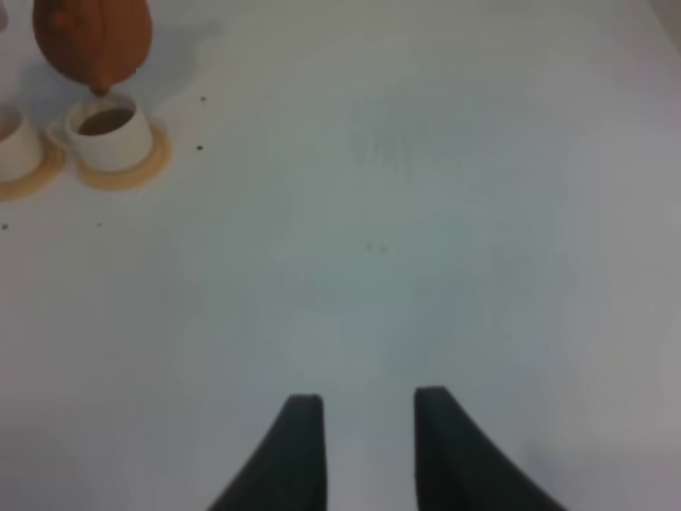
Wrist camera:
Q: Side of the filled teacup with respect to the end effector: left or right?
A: left
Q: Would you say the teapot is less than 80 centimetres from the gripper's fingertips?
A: yes
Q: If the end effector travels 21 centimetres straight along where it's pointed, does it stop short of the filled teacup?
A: yes
